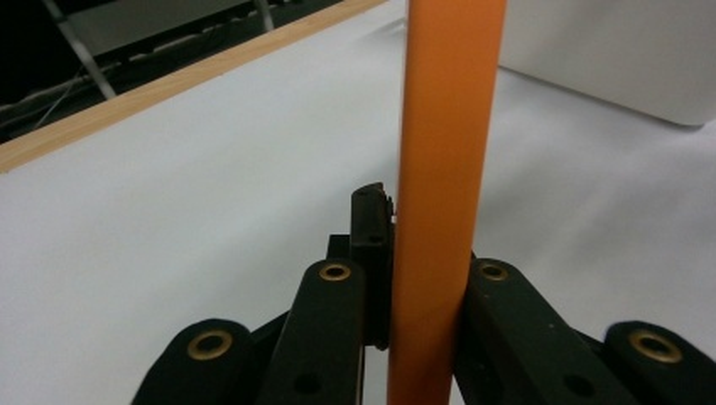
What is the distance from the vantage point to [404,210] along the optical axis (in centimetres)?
6.5

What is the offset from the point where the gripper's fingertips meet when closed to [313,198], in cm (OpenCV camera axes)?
(-4.0, -1.1, 13.4)

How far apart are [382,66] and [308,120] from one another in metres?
0.106

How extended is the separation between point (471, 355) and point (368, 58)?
353 mm

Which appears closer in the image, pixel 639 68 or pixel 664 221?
pixel 664 221

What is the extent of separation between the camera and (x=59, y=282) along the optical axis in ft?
0.714

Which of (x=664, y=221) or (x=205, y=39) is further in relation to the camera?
(x=205, y=39)

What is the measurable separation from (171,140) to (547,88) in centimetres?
32.2

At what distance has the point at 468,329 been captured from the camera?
7.2cm

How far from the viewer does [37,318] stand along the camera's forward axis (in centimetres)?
20.2

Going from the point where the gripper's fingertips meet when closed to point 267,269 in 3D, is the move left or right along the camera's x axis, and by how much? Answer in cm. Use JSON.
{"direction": "left", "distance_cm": 6.2}

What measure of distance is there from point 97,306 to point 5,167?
22.5 centimetres

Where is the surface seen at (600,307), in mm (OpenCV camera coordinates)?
(120, 52, 181)

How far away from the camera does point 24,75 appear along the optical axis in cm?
159.3

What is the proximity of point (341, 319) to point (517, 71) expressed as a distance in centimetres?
33.0

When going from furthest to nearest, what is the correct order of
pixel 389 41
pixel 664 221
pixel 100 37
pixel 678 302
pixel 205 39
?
pixel 205 39, pixel 100 37, pixel 389 41, pixel 664 221, pixel 678 302

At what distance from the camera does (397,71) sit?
35.2 cm

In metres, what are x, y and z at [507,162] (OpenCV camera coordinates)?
(0.104, -0.028, 0.255)

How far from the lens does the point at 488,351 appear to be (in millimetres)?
62

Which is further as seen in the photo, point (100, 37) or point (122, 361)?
point (100, 37)

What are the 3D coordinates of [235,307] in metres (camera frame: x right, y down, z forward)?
(-0.066, 0.057, 0.197)

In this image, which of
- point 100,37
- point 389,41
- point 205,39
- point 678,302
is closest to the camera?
point 678,302

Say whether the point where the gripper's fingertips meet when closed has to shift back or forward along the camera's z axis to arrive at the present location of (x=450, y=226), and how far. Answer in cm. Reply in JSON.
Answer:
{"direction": "back", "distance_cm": 4.9}

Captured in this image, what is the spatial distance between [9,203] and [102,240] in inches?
3.93

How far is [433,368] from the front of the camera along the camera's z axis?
0.250 feet

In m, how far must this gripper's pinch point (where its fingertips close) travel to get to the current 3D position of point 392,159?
0.160

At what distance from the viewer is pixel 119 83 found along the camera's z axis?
5.615ft
